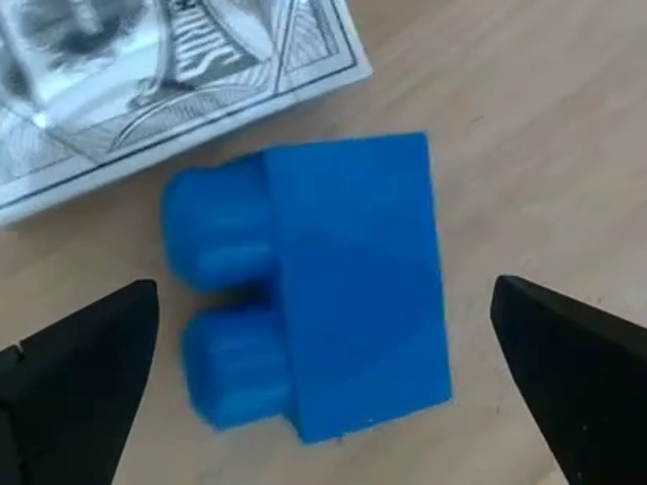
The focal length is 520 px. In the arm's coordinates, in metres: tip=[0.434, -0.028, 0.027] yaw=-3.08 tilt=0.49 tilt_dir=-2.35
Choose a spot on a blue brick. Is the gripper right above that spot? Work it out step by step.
Blue brick: pixel (310, 287)
Where the gripper would land: (322, 294)
Offset right in the image ≈ -0.004 m
Offset up in the image ≈ 0.001 m
Image right, in the arm's axes = (cos(yaw), sin(yaw)) = (cos(-3.08), sin(-3.08)) = (-0.998, -0.062)
Image up, in the arm's axes = (-sin(yaw), cos(yaw)) = (0.062, -0.998)
Move = offset right × image right + offset up × image up = -0.004 × (-0.998, -0.062) + 0.001 × (0.062, -0.998) = (0.004, -0.001) m
New position = tip + move = (0.434, -0.028) + (0.004, -0.001) = (0.438, -0.029) m
Distance to move = √(0.004² + (-0.001)²) = 0.004 m
Lined up (within 0.02 m)? 0.004 < 0.02, so yes
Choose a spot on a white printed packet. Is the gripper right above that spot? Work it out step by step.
White printed packet: pixel (107, 32)
Where the gripper would land: (322, 294)
Offset right in the image ≈ -0.043 m
Offset up in the image ≈ 0.055 m
Image right, in the arm's axes = (cos(yaw), sin(yaw)) = (cos(-3.08), sin(-3.08)) = (-0.998, -0.062)
Image up, in the arm's axes = (-sin(yaw), cos(yaw)) = (0.062, -0.998)
Move = offset right × image right + offset up × image up = -0.043 × (-0.998, -0.062) + 0.055 × (0.062, -0.998) = (0.046, -0.052) m
New position = tip + move = (0.434, -0.028) + (0.046, -0.052) = (0.480, -0.080) m
Distance to move = √(0.046² + (-0.052)²) = 0.069 m
Lined up (within 0.02 m)? 0.069 ≥ 0.02, so no
